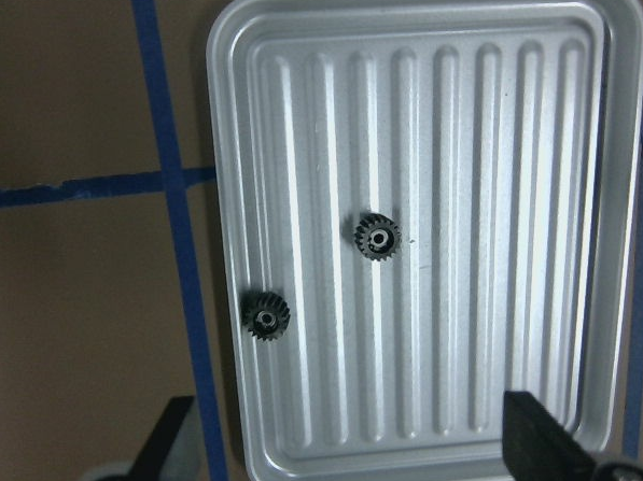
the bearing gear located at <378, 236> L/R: Right
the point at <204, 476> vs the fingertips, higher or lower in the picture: Lower
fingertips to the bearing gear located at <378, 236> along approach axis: 4 inches
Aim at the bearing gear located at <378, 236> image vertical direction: Up
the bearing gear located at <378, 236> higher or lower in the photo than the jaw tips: Higher
